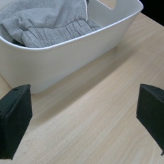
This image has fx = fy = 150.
[request] What depth would a depth sensor at the camera report for the bin seen at x=41, y=65? (Unit: mm) A rough figure will do.
[reply] 159 millimeters
[request] How far off is the clothing seen at x=44, y=20 from whoever took this picture? (Unit: mm) A rough figure will do.
[reply] 234 millimeters
[request] Guess how far point x=153, y=27 is from the lens. (Unit: mm) A rough figure will do.
[reply] 468 millimeters
[request] Does point x=44, y=106 or point x=128, y=102 sit farther from the camera?
[reply] point x=128, y=102
